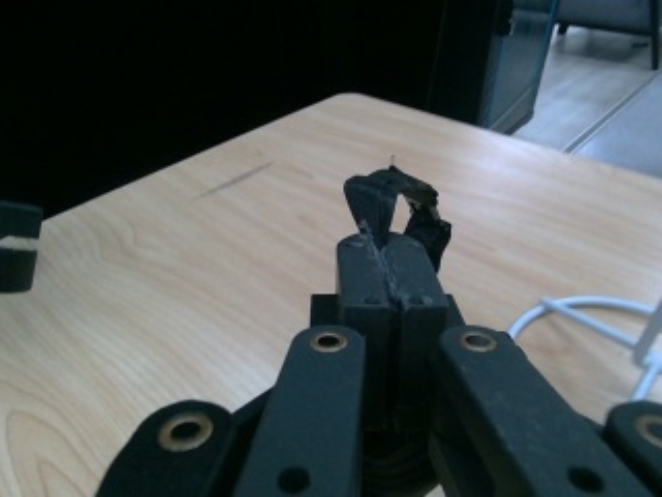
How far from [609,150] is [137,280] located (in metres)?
2.005

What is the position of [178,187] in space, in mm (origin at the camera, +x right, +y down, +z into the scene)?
(-138, -56, 411)

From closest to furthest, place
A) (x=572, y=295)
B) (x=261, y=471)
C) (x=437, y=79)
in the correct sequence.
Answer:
(x=261, y=471) < (x=572, y=295) < (x=437, y=79)

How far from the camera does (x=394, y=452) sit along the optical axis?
0.303 ft

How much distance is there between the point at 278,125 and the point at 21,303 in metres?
0.311

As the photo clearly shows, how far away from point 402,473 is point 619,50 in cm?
359.9

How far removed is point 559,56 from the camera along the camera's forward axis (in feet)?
9.254

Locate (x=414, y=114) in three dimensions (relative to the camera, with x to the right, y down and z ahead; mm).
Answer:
(98, -156, 521)

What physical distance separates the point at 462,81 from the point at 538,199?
3.697ft

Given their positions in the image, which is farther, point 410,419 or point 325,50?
point 325,50

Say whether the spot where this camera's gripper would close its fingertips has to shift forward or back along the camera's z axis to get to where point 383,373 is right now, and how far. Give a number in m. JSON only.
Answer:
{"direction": "back", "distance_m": 0.029}

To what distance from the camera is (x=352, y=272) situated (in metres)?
0.092

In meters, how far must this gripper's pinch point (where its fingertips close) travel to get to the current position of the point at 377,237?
0.012

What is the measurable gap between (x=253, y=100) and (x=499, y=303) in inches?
47.36

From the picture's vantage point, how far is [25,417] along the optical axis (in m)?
0.233

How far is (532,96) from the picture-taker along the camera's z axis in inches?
73.66

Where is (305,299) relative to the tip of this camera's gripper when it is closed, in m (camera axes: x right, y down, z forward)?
(-0.028, 0.026, 0.180)

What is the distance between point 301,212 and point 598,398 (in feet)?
0.793

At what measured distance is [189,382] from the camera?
24.6cm

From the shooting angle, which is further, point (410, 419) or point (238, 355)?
point (238, 355)

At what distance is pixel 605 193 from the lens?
0.376m

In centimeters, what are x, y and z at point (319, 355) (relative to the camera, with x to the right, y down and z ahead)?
(-0.2, 1.6, 6.9)

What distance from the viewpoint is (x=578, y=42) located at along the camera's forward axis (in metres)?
3.052

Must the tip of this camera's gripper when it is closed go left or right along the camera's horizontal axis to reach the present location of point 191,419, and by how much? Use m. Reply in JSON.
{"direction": "left", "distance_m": 0.029}

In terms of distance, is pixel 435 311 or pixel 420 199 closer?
pixel 435 311

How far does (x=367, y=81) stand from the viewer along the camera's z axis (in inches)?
55.01

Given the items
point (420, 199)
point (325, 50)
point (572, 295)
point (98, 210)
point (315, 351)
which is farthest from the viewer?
point (325, 50)
